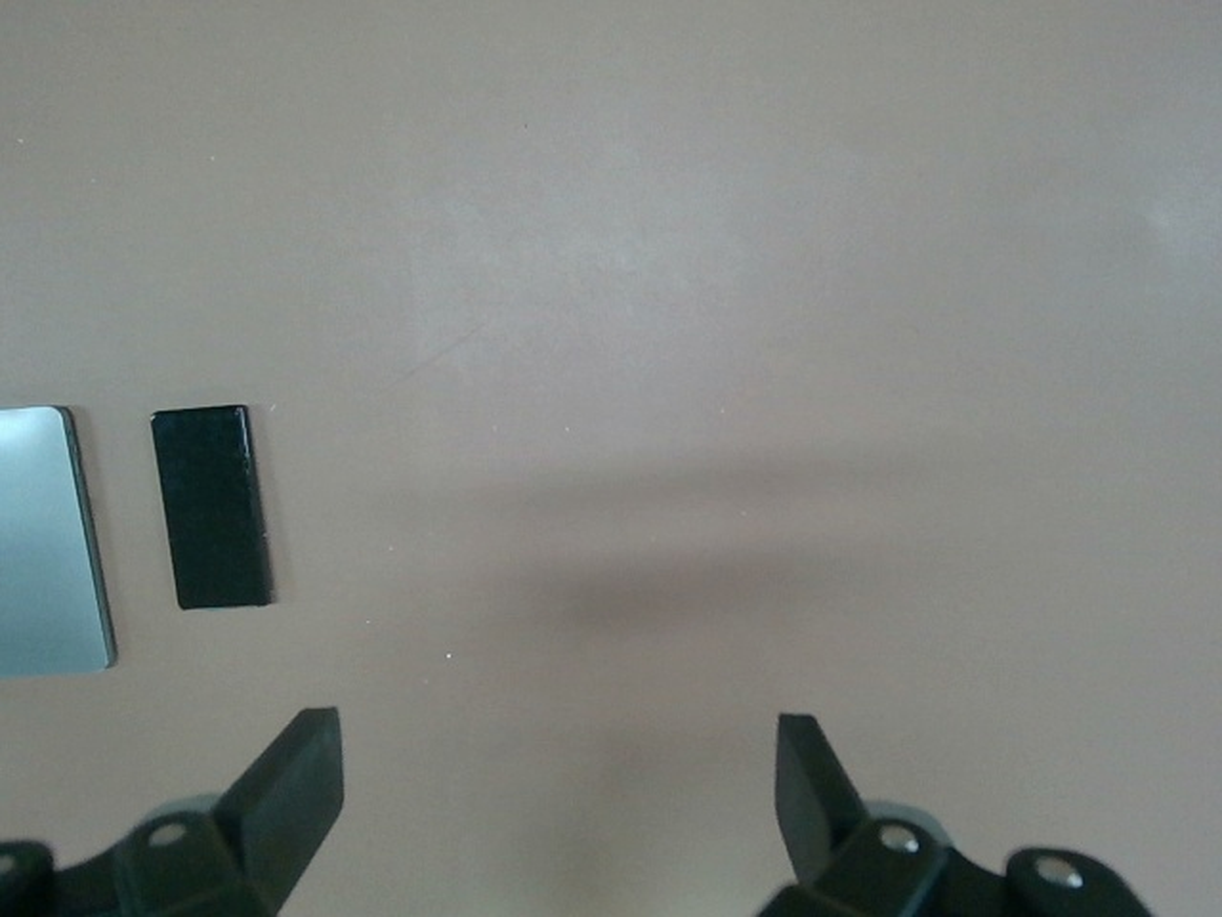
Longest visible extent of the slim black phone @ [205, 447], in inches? 6.1 inches
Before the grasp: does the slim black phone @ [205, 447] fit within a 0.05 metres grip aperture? nope
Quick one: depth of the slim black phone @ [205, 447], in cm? 56.2 centimetres
